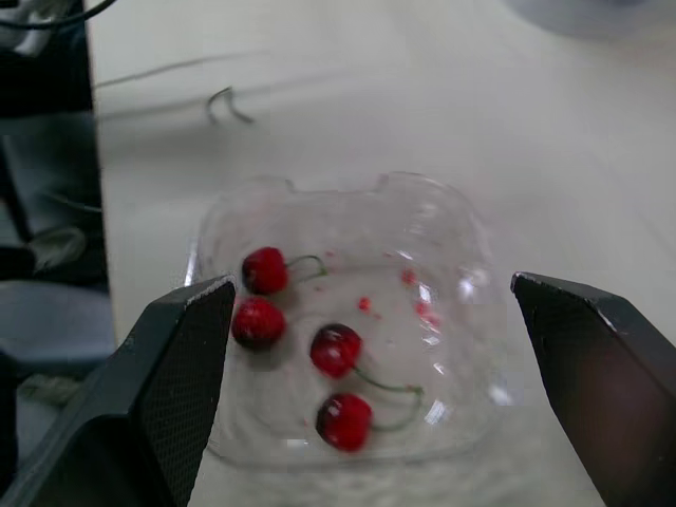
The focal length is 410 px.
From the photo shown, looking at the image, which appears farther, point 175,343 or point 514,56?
point 514,56

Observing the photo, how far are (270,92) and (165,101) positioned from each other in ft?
0.310

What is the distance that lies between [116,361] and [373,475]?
0.206m

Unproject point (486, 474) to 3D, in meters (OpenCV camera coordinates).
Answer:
(0.082, 0.124, 0.229)

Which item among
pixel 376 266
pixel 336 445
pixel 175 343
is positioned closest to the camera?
pixel 175 343

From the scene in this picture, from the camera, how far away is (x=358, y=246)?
29.6cm

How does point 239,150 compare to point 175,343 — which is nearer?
point 175,343

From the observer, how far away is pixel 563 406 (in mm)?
80

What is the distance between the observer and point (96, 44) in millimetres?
404

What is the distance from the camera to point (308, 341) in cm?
26.8

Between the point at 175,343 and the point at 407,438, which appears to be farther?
the point at 407,438

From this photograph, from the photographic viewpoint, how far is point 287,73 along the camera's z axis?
15.22 inches

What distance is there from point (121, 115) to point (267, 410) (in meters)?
0.286

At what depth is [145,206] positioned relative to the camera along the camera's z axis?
0.317 metres

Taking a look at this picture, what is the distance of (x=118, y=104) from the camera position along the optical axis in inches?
14.54

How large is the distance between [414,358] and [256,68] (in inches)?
11.81

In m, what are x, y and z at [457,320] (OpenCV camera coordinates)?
(0.078, 0.044, 0.271)

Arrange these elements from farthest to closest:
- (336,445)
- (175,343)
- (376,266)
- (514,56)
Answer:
(514,56)
(376,266)
(336,445)
(175,343)

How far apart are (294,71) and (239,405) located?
29.8cm

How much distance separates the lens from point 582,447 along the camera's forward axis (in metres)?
0.074

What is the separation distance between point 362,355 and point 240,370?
0.077 metres

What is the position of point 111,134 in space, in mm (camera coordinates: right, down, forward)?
(-195, -101, 352)

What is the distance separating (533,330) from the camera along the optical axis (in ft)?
0.303
